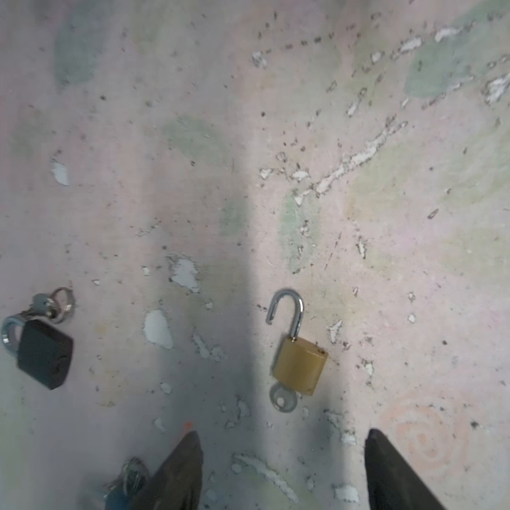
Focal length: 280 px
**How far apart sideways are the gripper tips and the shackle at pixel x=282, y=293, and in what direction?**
Right 2 millimeters

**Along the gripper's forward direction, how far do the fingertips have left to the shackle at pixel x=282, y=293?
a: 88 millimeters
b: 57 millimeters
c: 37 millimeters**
b

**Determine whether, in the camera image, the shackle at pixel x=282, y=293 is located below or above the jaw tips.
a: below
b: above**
b

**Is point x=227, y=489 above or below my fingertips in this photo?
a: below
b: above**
a

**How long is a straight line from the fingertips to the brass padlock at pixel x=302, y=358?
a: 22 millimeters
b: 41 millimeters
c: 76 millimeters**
b

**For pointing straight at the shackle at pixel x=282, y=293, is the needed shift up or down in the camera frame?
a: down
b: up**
b

